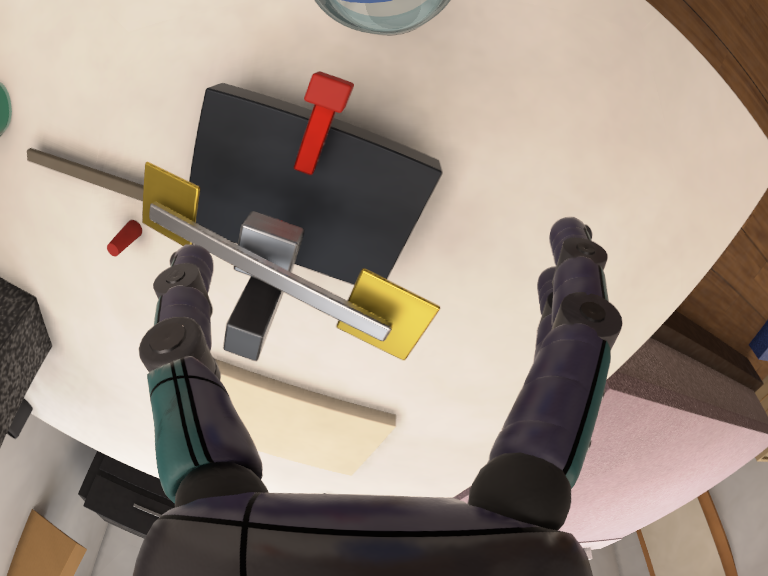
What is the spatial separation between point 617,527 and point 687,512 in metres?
1.794

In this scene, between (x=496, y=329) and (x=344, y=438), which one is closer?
(x=496, y=329)

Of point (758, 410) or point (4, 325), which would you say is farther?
point (758, 410)

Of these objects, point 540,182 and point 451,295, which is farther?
point 451,295

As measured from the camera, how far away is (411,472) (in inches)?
25.76

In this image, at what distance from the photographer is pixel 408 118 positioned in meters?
0.284

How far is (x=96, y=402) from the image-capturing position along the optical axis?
61.0 centimetres

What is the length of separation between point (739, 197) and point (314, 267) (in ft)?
1.545

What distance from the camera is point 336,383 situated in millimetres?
492

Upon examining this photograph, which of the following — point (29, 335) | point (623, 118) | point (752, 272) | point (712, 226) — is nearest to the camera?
point (623, 118)

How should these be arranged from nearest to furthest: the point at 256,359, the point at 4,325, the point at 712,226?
the point at 256,359, the point at 712,226, the point at 4,325

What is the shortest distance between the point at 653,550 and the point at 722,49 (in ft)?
13.895

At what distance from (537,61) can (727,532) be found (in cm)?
427.2

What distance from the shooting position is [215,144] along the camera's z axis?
9.62 inches

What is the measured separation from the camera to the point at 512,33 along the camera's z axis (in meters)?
0.234

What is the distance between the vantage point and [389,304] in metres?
0.202

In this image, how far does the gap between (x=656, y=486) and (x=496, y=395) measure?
157.3 cm

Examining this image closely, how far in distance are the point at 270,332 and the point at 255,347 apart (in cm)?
21.1

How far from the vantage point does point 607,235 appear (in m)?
0.336

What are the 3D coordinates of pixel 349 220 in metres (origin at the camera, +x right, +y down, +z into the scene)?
(-0.026, -0.051, 0.280)

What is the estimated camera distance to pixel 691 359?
4.097 feet

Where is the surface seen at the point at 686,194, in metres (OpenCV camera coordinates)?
(0.314, -0.097, 0.297)

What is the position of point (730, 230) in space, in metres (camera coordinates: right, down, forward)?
(0.413, -0.068, 0.314)
